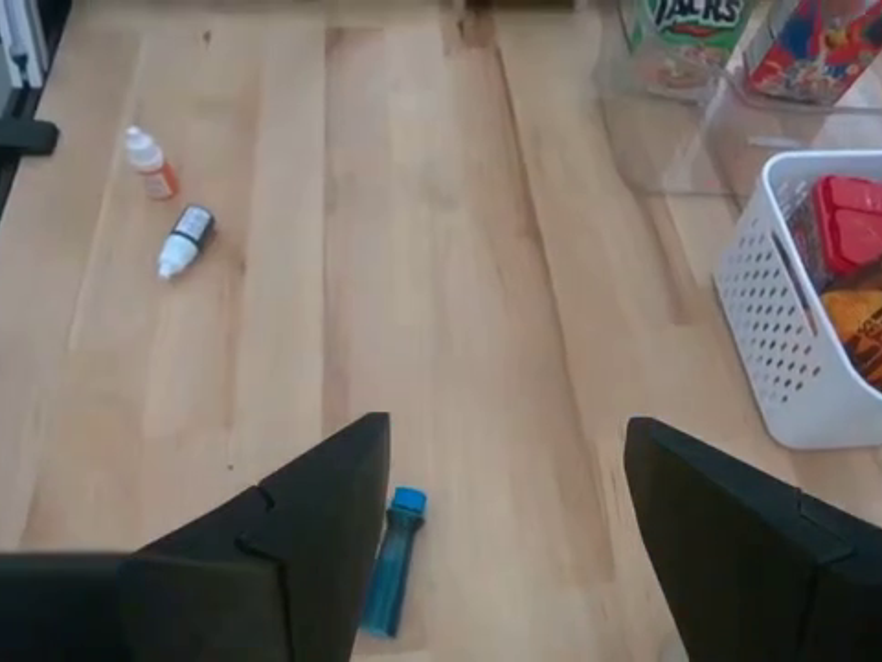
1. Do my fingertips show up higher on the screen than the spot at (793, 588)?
yes
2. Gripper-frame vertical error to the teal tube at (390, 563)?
down: 13.4 cm
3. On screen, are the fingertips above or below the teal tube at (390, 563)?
above
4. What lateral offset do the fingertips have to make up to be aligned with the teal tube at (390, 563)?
left: 4.4 cm
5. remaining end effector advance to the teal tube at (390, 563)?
11.8 cm
